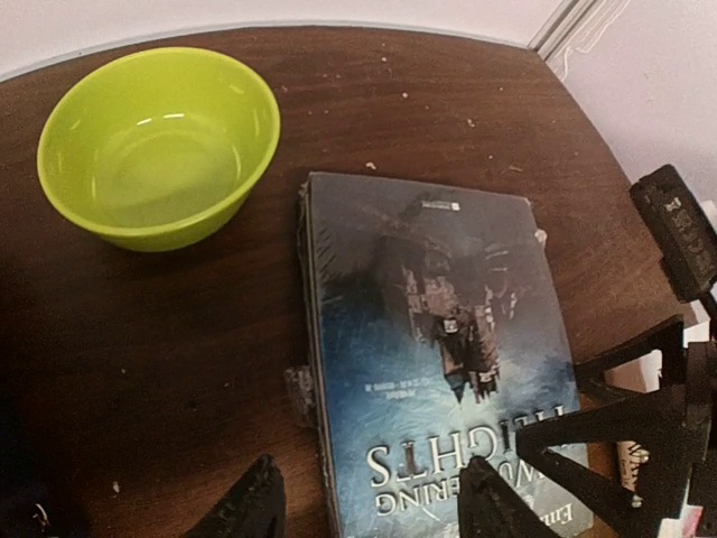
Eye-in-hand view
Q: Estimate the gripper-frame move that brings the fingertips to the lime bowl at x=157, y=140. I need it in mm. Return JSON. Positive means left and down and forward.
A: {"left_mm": 121, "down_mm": -84, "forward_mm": 132}
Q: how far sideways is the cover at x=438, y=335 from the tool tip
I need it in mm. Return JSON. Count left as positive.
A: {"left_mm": -31}
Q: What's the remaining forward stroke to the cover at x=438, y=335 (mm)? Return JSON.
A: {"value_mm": 86}
